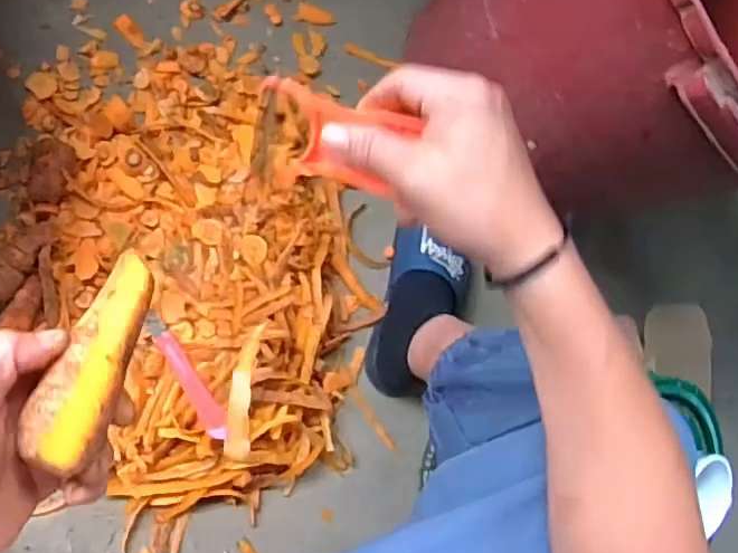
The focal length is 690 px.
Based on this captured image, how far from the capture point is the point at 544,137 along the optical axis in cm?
71.8

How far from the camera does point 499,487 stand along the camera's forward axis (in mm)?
464

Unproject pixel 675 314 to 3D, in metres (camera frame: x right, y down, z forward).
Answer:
(0.517, 0.057, 1.050)

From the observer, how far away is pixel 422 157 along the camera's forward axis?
13.66 inches

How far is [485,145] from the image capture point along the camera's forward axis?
341mm

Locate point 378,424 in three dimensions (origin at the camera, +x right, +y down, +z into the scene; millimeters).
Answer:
(18, 189, 890)

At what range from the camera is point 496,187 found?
1.116 ft

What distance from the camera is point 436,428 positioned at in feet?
2.05

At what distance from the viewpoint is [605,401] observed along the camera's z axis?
34.3 centimetres

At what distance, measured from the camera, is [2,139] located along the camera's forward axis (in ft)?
2.31

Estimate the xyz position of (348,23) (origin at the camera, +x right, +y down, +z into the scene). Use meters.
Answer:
(-0.010, -0.347, 0.923)

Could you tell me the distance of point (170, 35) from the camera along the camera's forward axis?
807 mm
